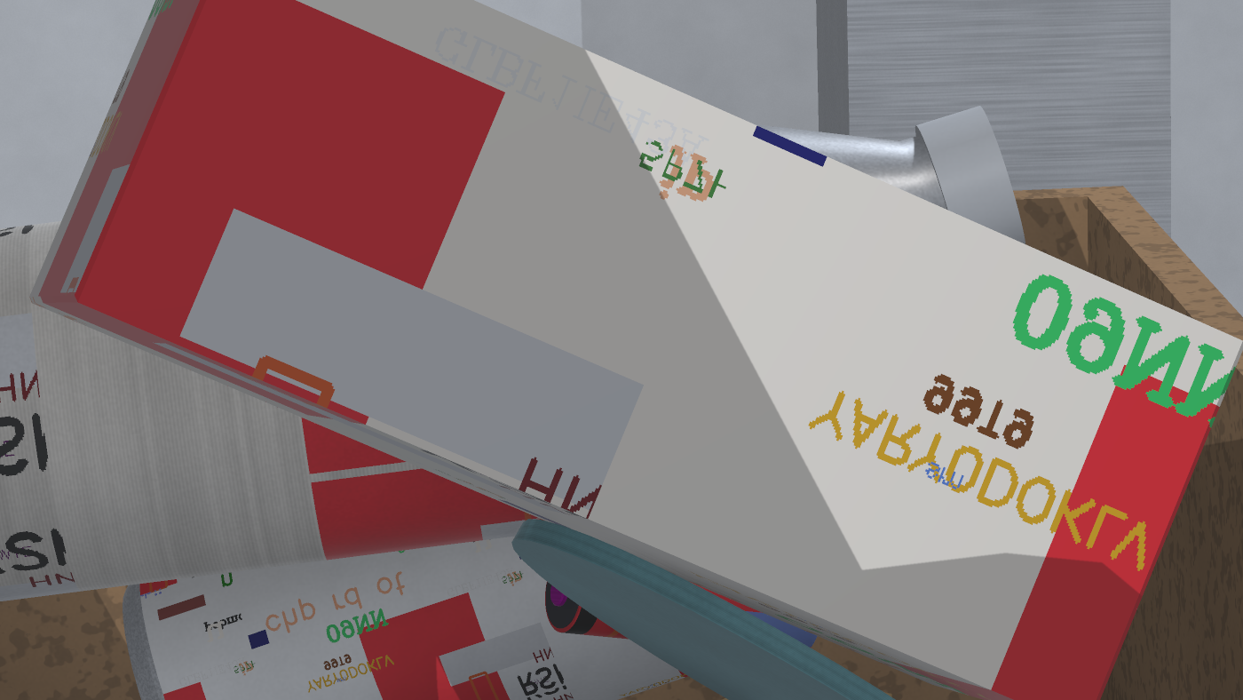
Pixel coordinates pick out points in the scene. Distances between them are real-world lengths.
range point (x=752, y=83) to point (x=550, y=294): 2.35 m
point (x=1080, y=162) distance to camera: 2.38 m
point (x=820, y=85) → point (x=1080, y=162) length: 0.51 m
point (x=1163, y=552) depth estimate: 0.96 m
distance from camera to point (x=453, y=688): 0.92 m
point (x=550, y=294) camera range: 0.74 m
